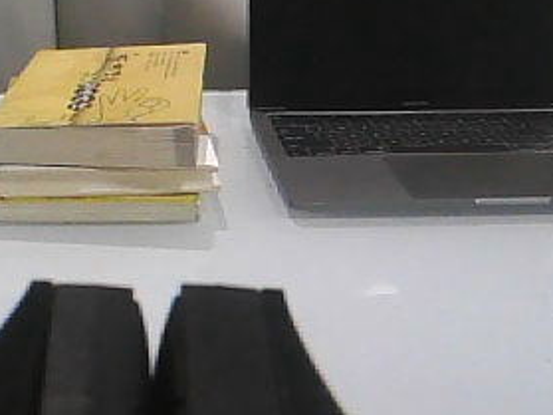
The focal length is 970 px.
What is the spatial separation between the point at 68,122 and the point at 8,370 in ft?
1.834

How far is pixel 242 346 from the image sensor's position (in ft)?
0.339

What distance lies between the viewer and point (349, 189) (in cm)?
70.6

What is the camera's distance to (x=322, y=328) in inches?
21.35

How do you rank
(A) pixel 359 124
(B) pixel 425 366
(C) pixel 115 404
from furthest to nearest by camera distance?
(A) pixel 359 124
(B) pixel 425 366
(C) pixel 115 404

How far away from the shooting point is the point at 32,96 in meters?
0.699

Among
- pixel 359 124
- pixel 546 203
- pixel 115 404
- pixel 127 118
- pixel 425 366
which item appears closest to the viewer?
pixel 115 404

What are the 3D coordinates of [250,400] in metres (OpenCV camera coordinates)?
(-0.003, 0.018, 0.094)

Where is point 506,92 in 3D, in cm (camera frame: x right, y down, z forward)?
(20.4, -10.4, 90.1)

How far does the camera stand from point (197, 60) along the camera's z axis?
0.777 metres

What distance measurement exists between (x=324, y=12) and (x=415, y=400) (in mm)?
450

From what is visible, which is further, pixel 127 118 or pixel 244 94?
pixel 244 94

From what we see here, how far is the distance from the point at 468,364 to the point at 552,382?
39 millimetres

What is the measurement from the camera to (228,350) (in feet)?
0.335

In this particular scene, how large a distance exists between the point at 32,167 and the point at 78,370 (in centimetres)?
56.1

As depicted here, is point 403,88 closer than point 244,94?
Yes

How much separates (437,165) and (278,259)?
19.5cm

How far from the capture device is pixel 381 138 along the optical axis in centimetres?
81.1

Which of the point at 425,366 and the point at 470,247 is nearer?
the point at 425,366

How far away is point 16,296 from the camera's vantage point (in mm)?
558

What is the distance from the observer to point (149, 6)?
3.929 ft

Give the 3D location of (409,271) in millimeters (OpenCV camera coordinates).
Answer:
(80, 38, 613)
